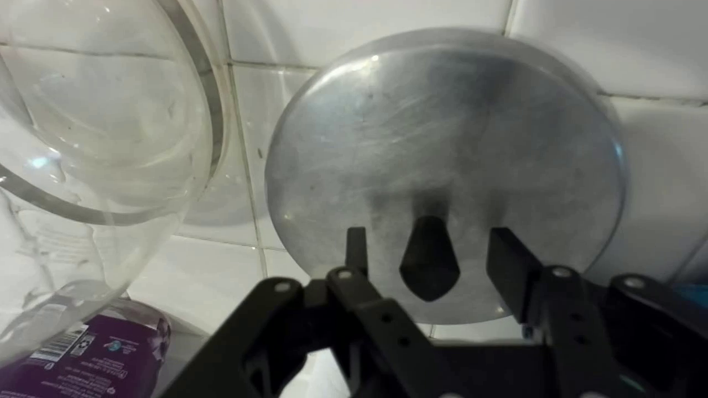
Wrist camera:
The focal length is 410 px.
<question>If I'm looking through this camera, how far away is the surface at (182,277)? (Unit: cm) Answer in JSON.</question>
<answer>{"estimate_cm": 27.5}</answer>
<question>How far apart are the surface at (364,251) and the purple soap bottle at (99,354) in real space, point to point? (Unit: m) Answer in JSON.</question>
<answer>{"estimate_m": 0.229}</answer>
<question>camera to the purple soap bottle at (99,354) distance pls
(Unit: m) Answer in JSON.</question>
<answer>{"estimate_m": 0.267}</answer>
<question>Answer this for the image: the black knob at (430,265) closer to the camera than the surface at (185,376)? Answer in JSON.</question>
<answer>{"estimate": false}</answer>
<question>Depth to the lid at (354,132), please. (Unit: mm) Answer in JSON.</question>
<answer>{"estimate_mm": 160}</answer>
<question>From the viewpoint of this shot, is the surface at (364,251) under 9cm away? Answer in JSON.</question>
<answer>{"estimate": false}</answer>
